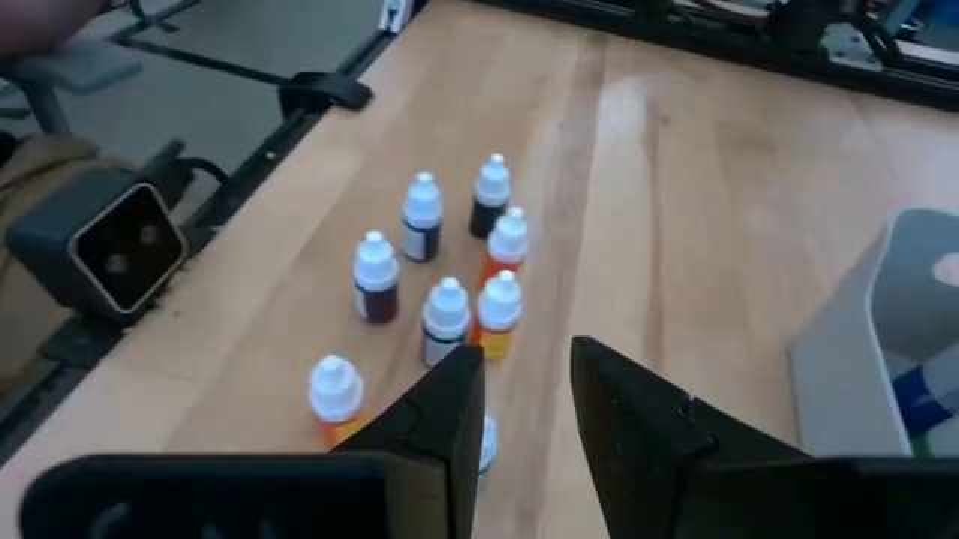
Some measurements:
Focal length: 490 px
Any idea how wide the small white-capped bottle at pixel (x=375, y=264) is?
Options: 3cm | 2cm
2cm
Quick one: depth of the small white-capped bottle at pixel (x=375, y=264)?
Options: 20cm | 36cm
20cm
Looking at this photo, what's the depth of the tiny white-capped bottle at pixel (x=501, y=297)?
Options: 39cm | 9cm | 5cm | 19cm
19cm
